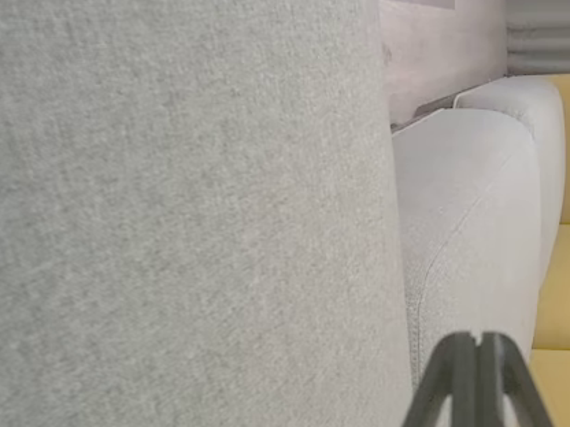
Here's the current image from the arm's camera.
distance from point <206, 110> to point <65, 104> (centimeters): 4.9
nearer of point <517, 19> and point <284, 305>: point <284, 305>
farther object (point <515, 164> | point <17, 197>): point <515, 164>
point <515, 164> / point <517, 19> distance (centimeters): 256.6
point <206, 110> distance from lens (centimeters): 19.9
